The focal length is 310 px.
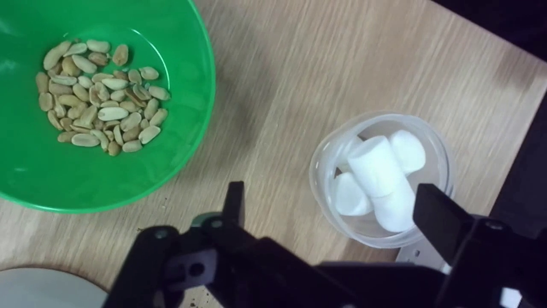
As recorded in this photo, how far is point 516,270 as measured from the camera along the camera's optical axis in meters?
0.11

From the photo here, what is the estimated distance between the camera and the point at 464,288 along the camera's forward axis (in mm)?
76

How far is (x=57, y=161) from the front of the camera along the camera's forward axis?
205 millimetres

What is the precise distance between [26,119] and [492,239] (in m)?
0.27

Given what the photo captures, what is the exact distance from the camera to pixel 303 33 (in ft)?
0.82

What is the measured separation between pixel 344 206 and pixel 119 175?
15.1 cm

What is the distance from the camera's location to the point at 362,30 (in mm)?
256

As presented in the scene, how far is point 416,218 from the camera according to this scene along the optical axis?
16.1 cm

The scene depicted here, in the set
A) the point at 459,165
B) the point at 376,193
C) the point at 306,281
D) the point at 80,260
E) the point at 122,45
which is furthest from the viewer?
the point at 459,165

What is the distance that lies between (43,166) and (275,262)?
7.19 inches

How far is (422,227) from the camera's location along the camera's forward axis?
15.4cm

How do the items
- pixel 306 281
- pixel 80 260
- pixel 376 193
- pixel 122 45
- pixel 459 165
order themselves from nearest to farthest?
pixel 306 281
pixel 376 193
pixel 122 45
pixel 80 260
pixel 459 165

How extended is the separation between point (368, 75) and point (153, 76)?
170mm

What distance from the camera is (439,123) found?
27.8 cm

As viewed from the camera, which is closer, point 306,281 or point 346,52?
point 306,281

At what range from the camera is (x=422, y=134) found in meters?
0.21

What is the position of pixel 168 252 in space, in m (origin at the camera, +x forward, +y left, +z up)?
(0.098, 0.033, -0.030)

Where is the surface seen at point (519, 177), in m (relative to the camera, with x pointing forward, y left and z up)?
(0.341, -0.267, -0.023)

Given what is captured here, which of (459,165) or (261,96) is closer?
(261,96)

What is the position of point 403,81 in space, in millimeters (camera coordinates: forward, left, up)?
(268, -111, 64)

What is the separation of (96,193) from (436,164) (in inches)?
8.74

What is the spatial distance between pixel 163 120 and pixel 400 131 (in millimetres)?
170

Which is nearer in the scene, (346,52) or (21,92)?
(21,92)
